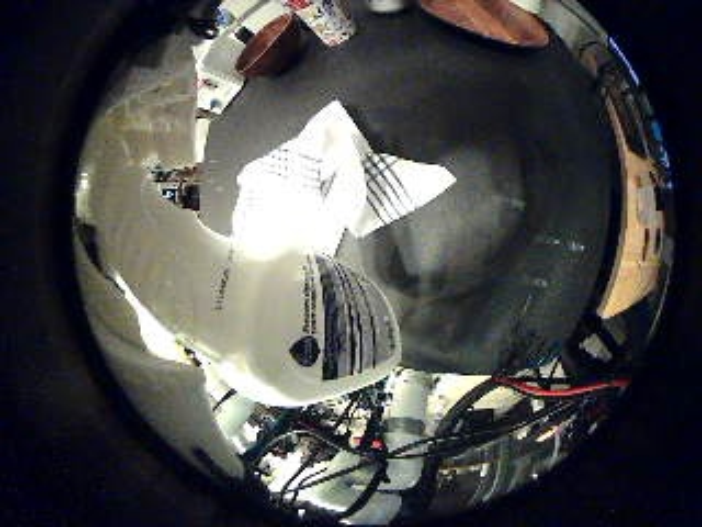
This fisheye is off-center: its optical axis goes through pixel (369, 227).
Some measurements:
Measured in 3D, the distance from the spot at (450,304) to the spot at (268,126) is 475 millimetres.
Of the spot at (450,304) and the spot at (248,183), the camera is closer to the spot at (450,304).
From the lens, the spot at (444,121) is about 191 millimetres away.
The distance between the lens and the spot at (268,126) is 280 millimetres.
